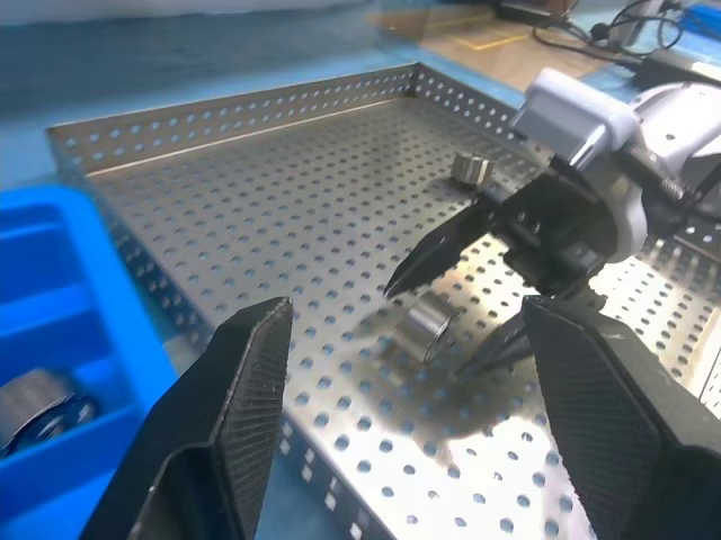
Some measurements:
Input: Give the depth of the spot at pixel (593, 122) relative to the camera. Reply in plain English.
Output: The spot at pixel (593, 122) sits about 17.2 centimetres away.
Input: Farther one, the spot at pixel (564, 158) or the spot at pixel (180, 173)? Reply in plain English.
Output: The spot at pixel (180, 173) is the more distant one.
Input: What is the depth separation between the spot at pixel (205, 297) and the spot at pixel (429, 51), the farther of the two? Reply in plain English.
Output: Roughly 39.5 centimetres farther from the camera.
Input: What depth would a depth sensor at the camera report for the spot at pixel (488, 469)? Reply in plain English.
Output: It's about 20.8 centimetres away.
Input: Estimate how far from the lens the spot at pixel (411, 389) is. Reply in plain English.
Output: Looks like 23.4 centimetres.
